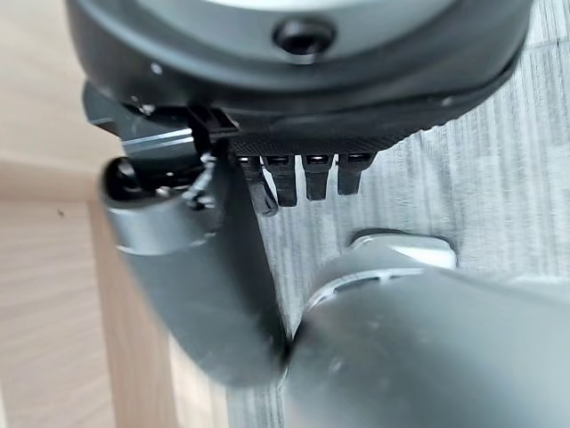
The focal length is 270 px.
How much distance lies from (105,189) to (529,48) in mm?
731

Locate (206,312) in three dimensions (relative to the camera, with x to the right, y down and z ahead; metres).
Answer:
(-0.022, 0.025, 0.076)

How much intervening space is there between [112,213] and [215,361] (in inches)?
2.28

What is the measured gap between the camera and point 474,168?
0.536 m

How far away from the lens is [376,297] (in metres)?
0.107

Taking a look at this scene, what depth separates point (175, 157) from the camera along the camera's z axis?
0.201 feet

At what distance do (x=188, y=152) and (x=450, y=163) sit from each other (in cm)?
61.5

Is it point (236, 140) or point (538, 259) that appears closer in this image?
point (236, 140)

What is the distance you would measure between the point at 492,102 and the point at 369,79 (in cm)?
64.8

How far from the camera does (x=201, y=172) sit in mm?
62

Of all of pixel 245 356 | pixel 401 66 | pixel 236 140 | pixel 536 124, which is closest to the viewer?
pixel 401 66

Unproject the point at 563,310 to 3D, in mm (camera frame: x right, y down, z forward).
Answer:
(84, 26, 80)

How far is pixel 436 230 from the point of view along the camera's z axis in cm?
56.0

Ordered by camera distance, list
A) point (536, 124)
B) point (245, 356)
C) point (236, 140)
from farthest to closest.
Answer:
point (536, 124) → point (245, 356) → point (236, 140)

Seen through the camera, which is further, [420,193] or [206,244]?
[420,193]

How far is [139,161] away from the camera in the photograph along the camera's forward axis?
0.206ft

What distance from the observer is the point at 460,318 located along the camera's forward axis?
0.279 ft

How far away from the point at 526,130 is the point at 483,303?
607mm

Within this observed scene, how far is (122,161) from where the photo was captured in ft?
0.223

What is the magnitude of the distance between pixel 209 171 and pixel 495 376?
84 mm

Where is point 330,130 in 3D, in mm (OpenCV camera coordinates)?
(11, -22, 64)

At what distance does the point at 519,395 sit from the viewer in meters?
0.060

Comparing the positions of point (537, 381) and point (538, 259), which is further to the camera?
point (538, 259)
